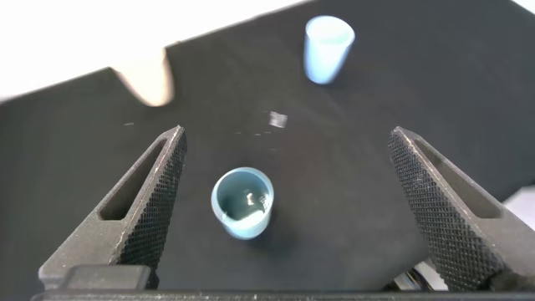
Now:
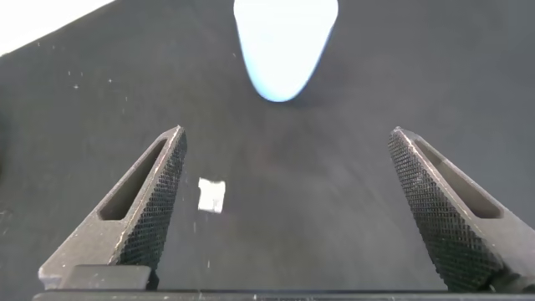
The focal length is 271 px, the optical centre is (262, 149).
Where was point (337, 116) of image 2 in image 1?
[350, 94]
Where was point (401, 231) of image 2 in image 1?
[374, 148]
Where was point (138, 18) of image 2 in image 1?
[248, 33]
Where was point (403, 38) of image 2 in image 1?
[393, 64]
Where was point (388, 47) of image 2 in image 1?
[384, 66]
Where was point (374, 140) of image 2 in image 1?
[367, 108]
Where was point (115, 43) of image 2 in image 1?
[235, 43]
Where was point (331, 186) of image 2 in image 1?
[341, 123]
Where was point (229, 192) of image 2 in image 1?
[289, 118]
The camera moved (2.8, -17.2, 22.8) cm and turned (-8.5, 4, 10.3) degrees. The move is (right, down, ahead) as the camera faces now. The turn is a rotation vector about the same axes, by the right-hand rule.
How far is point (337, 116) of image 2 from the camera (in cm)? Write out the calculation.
Match in image 1: (350, 94)
Lens distortion: small
With the camera's turn undone = (350, 94) rotated by (8.5, -4, -10.3) degrees = (318, 38)
Disparity in y = 38 - 116 = -78 px
Pixels from centre = 38 - 149 = -111 px
Depth = (focal length * move down - pixels from centre * move ahead) / disparity = (271 * (-17.2) - (-111) * 22.8) / (-78) = (-4661.2 - (-2530.8)) / (-78) = -2130.4 / (-78) = 27.3 cm
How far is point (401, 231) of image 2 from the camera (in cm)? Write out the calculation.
Match in image 1: (374, 148)
Lens distortion: small
With the camera's turn undone = (374, 148) rotated by (8.5, -4, -10.3) degrees = (349, 90)
Disparity in y = 90 - 231 = -141 px
Pixels from centre = 90 - 149 = -59 px
Depth = (focal length * move down - pixels from centre * move ahead) / disparity = (271 * (-17.2) - (-59) * 22.8) / (-141) = (-4661.2 - (-1345.2)) / (-141) = -3316 / (-141) = 23.5 cm
